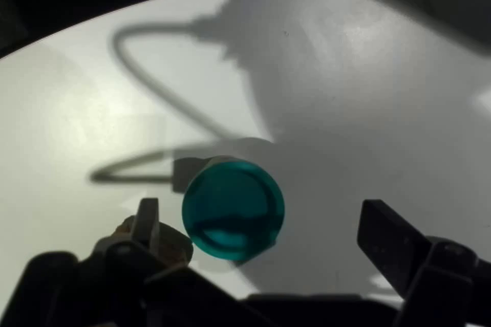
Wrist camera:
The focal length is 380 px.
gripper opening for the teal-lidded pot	2 inches
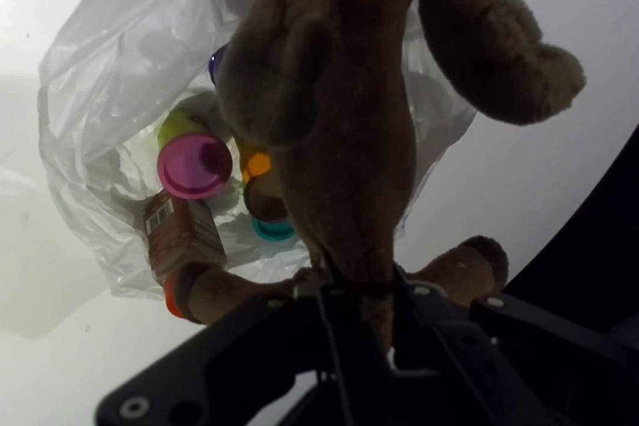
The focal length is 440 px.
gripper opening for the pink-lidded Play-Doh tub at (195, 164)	2 inches
